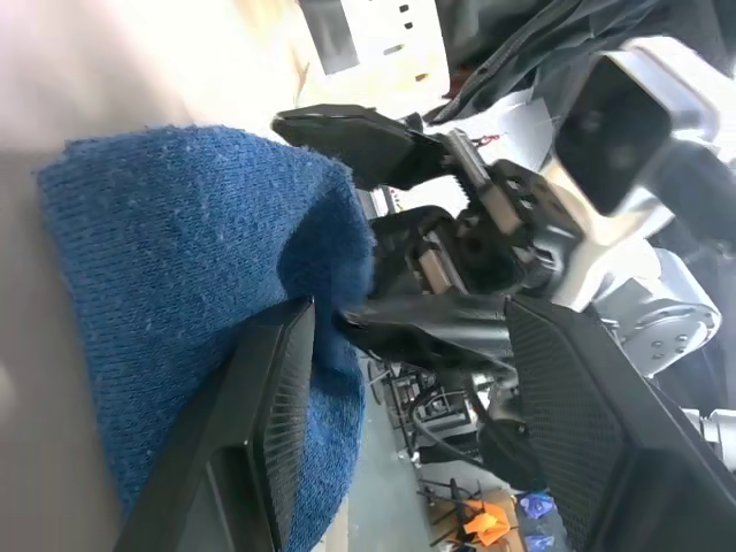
Seen from the camera, the blue fabric seen at <174, 289> lies at a depth of 70 millimetres.
From the camera's viewpoint, the farther of the point at <330, 351> and the point at <549, 311> is the point at <330, 351>.
Looking through the camera, the point at <477, 284> is about 163 millimetres away.
The camera depth at the point at <596, 159> is 139 millimetres.
